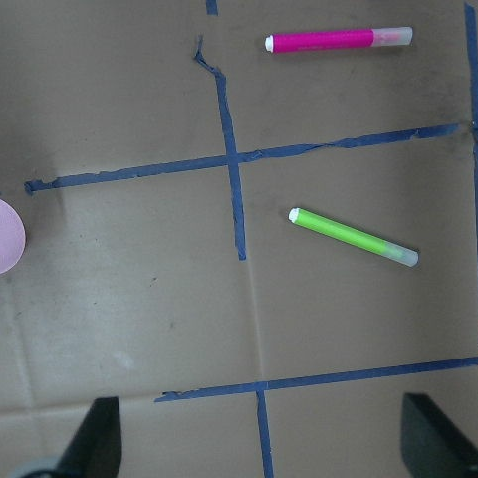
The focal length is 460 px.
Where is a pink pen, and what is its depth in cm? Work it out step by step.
Position in the image: (340, 40)
Edge pixels: (264, 44), (412, 35)
Size in pixels = √((412 − 264)² + (44 − 35)²) = 148 px
Real size ≈ 13.6 cm
Distance = focal length × real size ÷ size in pixels = 460 × 13.6 ÷ 148 = 42.3 cm
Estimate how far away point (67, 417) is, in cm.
49.9
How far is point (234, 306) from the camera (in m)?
0.477
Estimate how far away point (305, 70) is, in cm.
44.0
